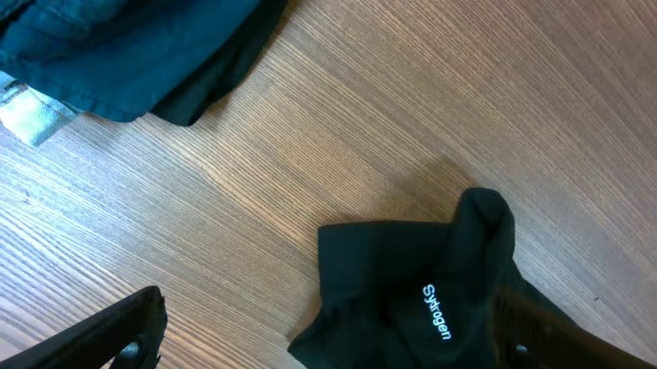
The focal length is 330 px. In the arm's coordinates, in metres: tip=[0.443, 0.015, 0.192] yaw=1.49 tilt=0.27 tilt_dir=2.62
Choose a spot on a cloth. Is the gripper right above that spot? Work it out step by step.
Cloth: at (414, 276)
Going straight down, the gripper lands at: (301, 174)
Error right in the picture ~ 0.102 m
Error up in the picture ~ -0.092 m
Picture right, in the arm's axes = (cos(yaw), sin(yaw)) = (cos(1.49), sin(1.49)) = (0.081, 0.997)
Picture up, in the arm's axes = (-sin(yaw), cos(yaw)) = (-0.997, 0.081)
Move = error right * picture right + error up * picture up = 0.102 * (0.081, 0.997) + (-0.092) * (-0.997, 0.081) = (0.100, 0.094) m
New position = tip + move = (0.443, 0.015) + (0.100, 0.094) = (0.543, 0.109) m
Distance to move = sqrt(0.100**2 + 0.094**2) = 0.137 m
Lined up (within 0.02 m)? 0.137 >= 0.02, so no
